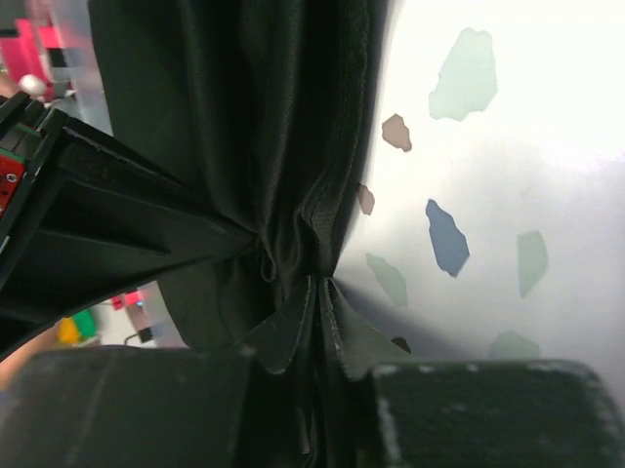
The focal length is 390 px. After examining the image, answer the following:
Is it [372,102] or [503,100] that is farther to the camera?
[372,102]

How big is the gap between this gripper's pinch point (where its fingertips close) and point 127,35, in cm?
16.1

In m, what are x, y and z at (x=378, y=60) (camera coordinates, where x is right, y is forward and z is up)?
(0.015, 0.097, 0.045)

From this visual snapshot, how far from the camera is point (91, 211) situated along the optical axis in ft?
0.44

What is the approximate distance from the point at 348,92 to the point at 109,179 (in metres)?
0.08

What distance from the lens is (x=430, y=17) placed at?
81mm

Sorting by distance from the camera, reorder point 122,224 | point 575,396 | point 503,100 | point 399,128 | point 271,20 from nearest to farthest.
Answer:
point 575,396 < point 503,100 < point 399,128 < point 271,20 < point 122,224

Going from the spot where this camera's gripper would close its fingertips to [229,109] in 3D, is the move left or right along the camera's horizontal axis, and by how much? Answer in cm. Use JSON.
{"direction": "left", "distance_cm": 3.3}

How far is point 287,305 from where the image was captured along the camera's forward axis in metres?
0.11

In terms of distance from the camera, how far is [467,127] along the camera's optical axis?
0.08m

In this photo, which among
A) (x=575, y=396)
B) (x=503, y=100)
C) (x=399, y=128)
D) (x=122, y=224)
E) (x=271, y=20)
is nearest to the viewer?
(x=575, y=396)

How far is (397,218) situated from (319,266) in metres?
0.04

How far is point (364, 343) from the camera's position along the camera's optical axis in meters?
0.09

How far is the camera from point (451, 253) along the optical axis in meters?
0.10

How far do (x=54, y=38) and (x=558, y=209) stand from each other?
0.87m

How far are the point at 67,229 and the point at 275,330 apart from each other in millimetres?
84

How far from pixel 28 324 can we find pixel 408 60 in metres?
0.15

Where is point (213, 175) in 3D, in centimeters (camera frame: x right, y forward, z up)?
(-4.3, 15.3, 2.6)

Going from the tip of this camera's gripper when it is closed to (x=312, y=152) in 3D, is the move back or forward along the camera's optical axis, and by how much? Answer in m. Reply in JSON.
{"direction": "back", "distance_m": 0.025}

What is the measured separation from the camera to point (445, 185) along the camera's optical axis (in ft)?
0.30

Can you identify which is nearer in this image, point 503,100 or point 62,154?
point 503,100

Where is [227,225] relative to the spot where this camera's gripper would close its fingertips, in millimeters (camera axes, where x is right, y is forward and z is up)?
(-38, 11, 24)

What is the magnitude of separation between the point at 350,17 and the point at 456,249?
64 millimetres

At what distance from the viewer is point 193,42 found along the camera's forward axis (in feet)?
0.43

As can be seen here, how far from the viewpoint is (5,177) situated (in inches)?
3.99

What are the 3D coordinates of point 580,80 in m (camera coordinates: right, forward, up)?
(0.043, 0.062, 0.026)

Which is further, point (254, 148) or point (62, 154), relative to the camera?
point (254, 148)
